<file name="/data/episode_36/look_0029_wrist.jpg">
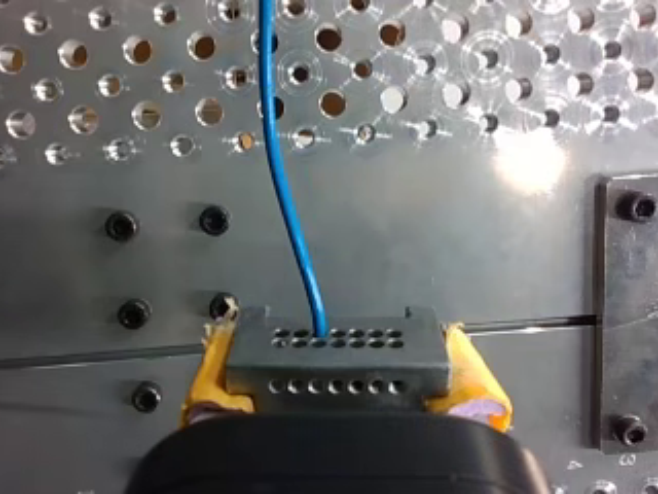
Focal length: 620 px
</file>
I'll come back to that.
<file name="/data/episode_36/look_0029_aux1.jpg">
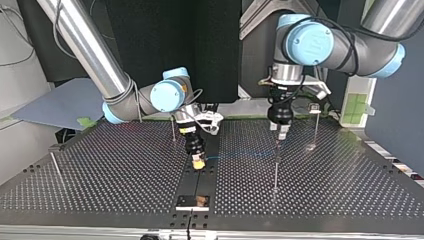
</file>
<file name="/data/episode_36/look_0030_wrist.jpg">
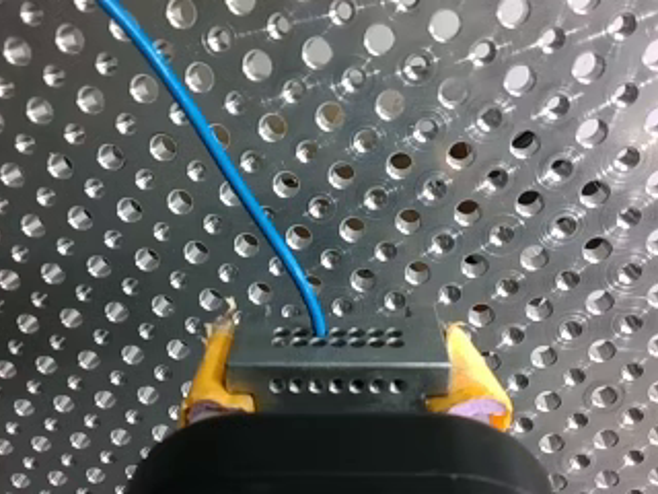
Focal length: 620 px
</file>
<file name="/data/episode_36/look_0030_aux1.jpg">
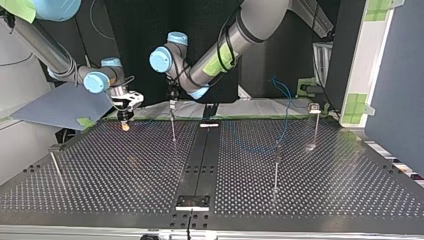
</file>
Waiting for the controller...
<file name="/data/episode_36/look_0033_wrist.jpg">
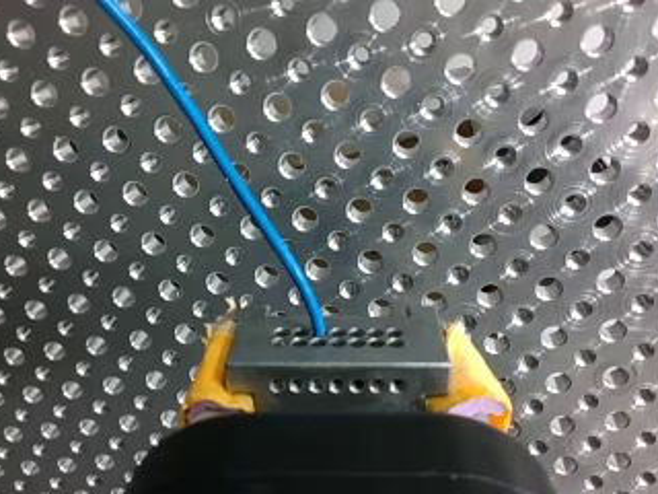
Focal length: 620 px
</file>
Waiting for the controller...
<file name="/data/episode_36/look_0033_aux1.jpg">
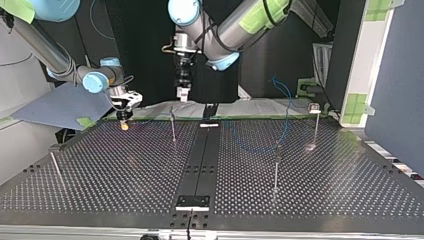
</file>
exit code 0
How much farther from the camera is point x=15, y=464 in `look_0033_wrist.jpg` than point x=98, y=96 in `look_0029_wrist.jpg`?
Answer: 94mm
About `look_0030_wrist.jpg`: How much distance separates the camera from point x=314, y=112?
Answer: 205mm
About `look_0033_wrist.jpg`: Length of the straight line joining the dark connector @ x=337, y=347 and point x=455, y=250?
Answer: 109mm
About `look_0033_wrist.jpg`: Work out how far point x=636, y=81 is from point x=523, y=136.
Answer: 36mm
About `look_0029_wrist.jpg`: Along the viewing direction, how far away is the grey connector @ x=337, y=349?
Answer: 115mm
